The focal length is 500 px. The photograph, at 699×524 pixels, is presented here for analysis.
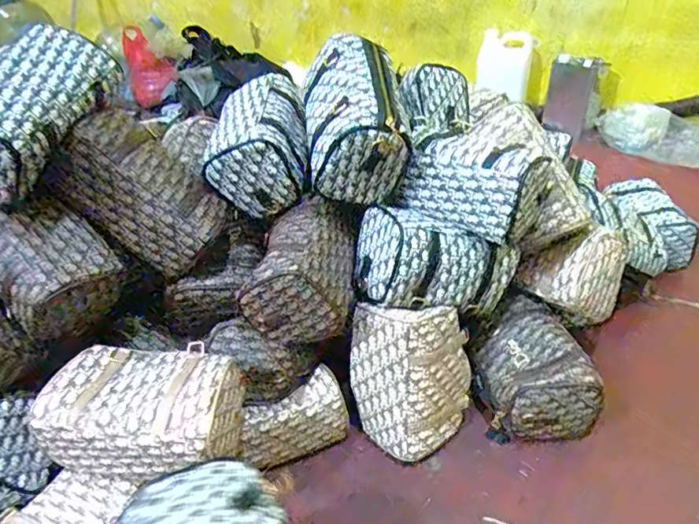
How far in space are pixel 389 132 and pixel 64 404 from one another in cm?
54.3

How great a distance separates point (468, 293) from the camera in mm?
762

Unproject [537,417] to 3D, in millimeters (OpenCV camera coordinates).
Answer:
(282, 234, 756)

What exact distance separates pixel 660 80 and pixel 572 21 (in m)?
0.41

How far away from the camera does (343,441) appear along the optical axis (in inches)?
31.60

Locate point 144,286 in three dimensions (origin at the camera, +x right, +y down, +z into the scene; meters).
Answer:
(-0.308, 0.037, 0.756)

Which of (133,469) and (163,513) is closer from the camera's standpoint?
(163,513)

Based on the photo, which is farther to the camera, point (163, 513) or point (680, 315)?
point (680, 315)

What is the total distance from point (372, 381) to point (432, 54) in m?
2.05

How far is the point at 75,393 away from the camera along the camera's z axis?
25.74 inches

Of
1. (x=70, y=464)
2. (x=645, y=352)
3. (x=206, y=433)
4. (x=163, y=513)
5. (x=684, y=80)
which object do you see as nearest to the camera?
(x=163, y=513)

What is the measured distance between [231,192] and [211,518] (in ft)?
1.53

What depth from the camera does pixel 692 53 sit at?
187.9cm

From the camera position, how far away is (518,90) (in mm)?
2146

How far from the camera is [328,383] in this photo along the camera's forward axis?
0.77m

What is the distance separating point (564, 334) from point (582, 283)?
0.09m

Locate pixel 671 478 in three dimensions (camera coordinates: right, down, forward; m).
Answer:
(0.491, 0.331, 0.768)

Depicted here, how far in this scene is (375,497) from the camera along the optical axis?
738 millimetres

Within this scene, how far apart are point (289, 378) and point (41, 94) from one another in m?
0.52

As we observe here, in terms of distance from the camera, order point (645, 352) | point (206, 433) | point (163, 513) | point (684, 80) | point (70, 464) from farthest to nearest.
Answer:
point (684, 80) → point (645, 352) → point (70, 464) → point (206, 433) → point (163, 513)

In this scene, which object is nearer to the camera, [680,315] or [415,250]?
[415,250]

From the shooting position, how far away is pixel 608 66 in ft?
6.45

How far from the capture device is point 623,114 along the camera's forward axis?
187.2 centimetres
